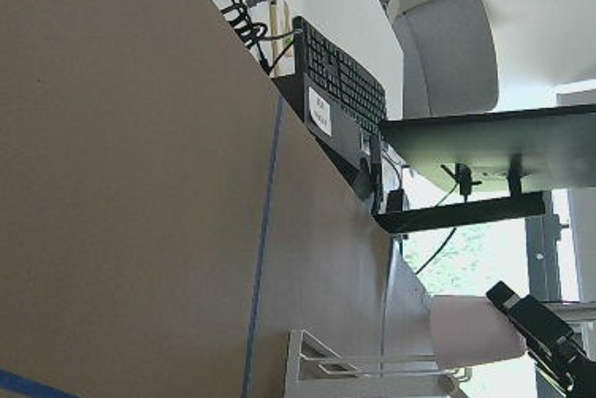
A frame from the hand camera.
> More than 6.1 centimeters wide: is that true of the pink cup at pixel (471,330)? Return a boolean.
True
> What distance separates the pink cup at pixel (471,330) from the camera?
Roughly 78.4 centimeters.
